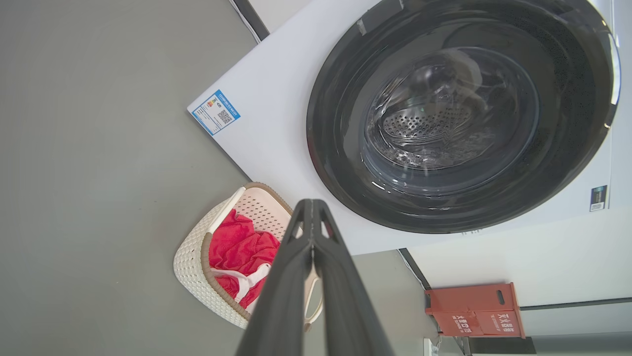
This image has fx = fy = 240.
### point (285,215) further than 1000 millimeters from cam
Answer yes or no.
no

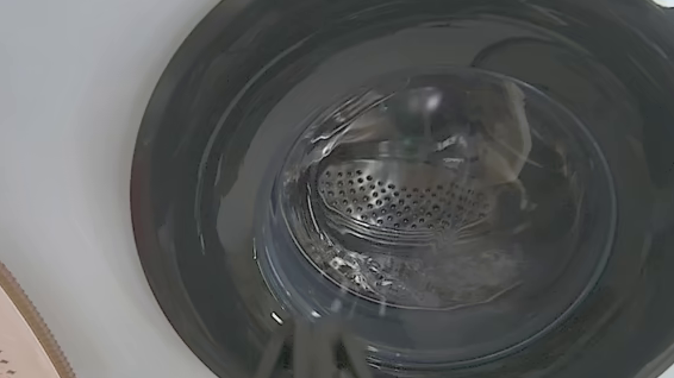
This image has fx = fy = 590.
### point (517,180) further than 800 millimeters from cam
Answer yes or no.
no

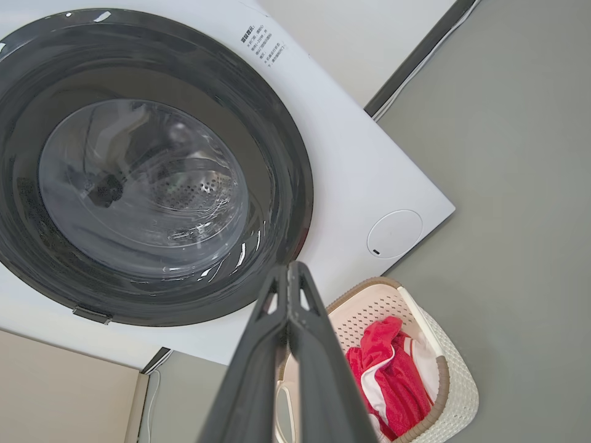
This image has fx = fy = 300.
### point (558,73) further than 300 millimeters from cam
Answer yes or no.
yes

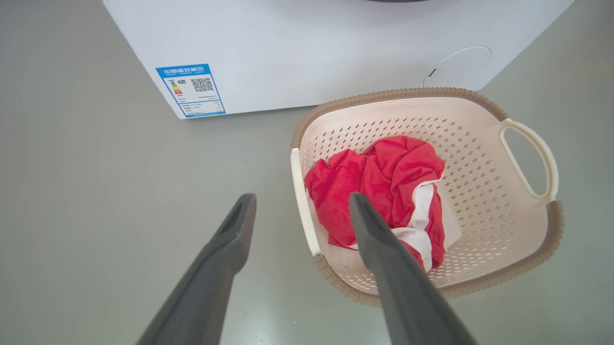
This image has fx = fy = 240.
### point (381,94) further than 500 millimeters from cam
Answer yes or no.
no

